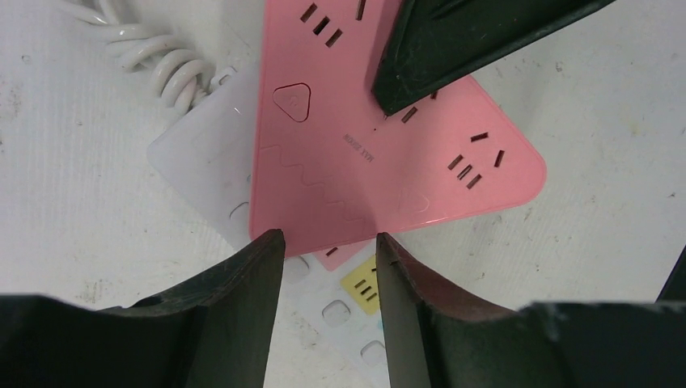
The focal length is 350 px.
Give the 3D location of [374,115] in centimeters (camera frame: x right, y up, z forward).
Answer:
(1.3, 3.3, 13.9)

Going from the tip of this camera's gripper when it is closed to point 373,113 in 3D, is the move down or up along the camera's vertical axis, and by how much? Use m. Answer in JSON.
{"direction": "up", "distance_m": 0.050}

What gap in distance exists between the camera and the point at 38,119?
0.623ft

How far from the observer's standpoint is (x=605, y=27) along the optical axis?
0.741ft

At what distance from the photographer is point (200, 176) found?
182mm

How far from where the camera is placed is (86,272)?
8.56 inches

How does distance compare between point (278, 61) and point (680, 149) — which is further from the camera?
point (680, 149)

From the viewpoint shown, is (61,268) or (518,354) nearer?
(518,354)

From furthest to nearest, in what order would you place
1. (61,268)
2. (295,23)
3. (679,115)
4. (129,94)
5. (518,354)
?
(679,115), (61,268), (129,94), (295,23), (518,354)

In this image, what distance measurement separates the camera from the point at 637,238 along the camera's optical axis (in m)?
0.280

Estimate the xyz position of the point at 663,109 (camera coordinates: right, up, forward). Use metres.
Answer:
(0.233, 0.064, 0.250)

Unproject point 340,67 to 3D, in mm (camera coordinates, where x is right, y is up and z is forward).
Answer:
(0, 49, 132)

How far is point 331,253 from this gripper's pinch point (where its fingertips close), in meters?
0.060

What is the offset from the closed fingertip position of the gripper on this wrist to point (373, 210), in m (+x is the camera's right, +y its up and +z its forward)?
(0.019, 0.012, 0.002)

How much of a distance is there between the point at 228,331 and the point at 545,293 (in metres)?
0.284

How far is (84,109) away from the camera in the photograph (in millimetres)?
192

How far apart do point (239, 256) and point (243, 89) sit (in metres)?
0.099

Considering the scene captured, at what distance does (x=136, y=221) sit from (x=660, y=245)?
39.7 centimetres

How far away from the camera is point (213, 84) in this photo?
0.640ft

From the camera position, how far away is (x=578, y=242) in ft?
0.891

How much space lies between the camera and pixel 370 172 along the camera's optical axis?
146 mm

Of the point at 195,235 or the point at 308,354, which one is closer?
the point at 195,235

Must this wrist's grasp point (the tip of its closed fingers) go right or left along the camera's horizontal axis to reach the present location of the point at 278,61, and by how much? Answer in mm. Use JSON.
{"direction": "left", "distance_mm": 18}

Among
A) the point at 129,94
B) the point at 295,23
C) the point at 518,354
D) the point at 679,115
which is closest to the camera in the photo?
the point at 518,354

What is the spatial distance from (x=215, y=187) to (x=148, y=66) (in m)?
0.071

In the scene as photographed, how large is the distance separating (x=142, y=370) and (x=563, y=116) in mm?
275

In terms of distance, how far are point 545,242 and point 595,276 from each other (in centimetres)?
6.3
